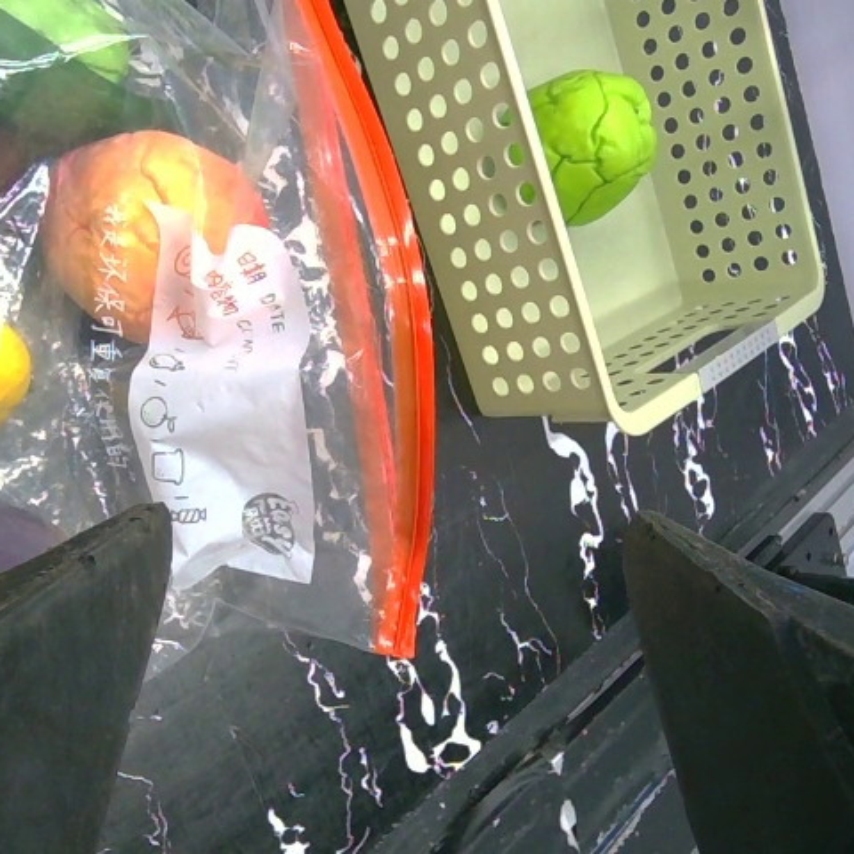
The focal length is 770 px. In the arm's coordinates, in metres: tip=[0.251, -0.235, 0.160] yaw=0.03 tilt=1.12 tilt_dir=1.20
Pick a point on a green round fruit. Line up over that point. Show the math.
Green round fruit: pixel (589, 105)
Going straight down, the gripper lands at: (188, 519)
Offset right in the picture ~ 0.167 m
Offset up in the picture ~ 0.176 m
Picture right, in the arm's axes = (cos(yaw), sin(yaw)) = (cos(0.03), sin(0.03)) = (1.000, 0.030)
Picture up, in the arm's axes = (-sin(yaw), cos(yaw)) = (-0.030, 1.000)
Move = offset right * picture right + offset up * picture up = 0.167 * (1.000, 0.030) + 0.176 * (-0.030, 1.000) = (0.162, 0.181) m
New position = tip + move = (0.251, -0.235) + (0.162, 0.181) = (0.413, -0.054) m
Length of the move = sqrt(0.162**2 + 0.181**2) = 0.243 m
Already lined up (within 0.02 m)? 0.243 >= 0.02, so no
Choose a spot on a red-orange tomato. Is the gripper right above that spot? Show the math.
Red-orange tomato: pixel (139, 168)
Going straight down, the gripper lands at: (188, 519)
Offset right in the picture ~ -0.022 m
Offset up in the picture ~ 0.097 m
Picture right, in the arm's axes = (cos(yaw), sin(yaw)) = (cos(0.03), sin(0.03)) = (1.000, 0.030)
Picture up, in the arm's axes = (-sin(yaw), cos(yaw)) = (-0.030, 1.000)
Move = offset right * picture right + offset up * picture up = -0.022 * (1.000, 0.030) + 0.097 * (-0.030, 1.000) = (-0.025, 0.096) m
New position = tip + move = (0.251, -0.235) + (-0.025, 0.096) = (0.226, -0.139) m
Length of the move = sqrt((-0.025)**2 + 0.096**2) = 0.099 m
Lined up (within 0.02 m)? 0.099 >= 0.02, so no
